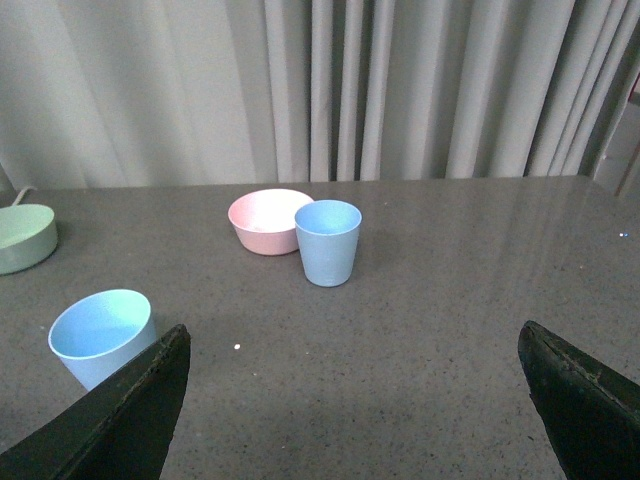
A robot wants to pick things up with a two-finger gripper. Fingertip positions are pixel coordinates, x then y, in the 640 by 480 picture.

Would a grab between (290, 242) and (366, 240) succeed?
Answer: Yes

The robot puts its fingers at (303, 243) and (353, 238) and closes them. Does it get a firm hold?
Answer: No

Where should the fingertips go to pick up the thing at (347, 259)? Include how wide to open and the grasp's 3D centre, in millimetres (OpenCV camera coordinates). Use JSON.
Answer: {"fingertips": [[289, 238], [366, 237]], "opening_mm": 90, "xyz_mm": [9, -8, 464]}

